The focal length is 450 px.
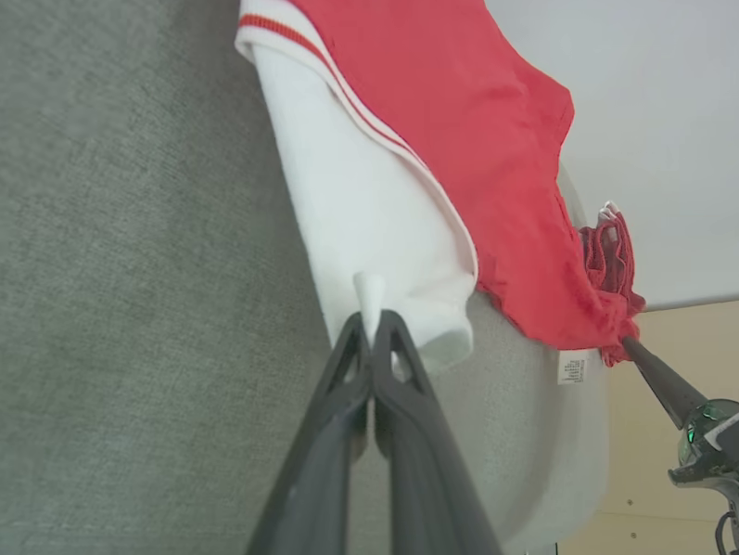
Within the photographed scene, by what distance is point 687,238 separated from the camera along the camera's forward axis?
1023 millimetres

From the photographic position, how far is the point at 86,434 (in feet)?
0.41

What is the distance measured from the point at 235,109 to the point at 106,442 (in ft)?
0.42

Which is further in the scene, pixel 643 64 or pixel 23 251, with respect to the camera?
pixel 643 64

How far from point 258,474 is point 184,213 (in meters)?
0.10

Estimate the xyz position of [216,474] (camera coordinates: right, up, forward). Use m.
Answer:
(-0.056, -0.072, 0.157)

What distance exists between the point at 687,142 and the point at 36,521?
3.233 ft

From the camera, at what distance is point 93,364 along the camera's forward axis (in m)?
0.13

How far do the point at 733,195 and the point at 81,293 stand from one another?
1.13 m

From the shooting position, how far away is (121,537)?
13.2cm

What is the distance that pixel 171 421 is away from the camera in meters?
0.15

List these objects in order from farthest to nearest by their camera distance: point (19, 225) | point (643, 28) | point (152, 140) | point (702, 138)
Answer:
point (702, 138)
point (643, 28)
point (152, 140)
point (19, 225)

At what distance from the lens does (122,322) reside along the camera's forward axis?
0.14m

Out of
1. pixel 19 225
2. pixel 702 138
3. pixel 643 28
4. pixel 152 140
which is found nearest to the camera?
pixel 19 225

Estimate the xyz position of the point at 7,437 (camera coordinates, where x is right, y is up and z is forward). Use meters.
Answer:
(-0.095, -0.042, 0.111)

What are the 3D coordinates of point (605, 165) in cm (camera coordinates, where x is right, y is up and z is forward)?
(44.3, 20.9, 85.6)

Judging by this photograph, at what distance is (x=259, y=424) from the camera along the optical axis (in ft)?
0.57

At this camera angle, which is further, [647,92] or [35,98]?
[647,92]

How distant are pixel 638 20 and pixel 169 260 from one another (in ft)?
2.38

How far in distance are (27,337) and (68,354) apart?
0.01 metres

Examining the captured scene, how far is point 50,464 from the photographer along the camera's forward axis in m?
0.12

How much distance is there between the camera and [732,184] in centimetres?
87.2

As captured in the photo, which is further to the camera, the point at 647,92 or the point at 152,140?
the point at 647,92
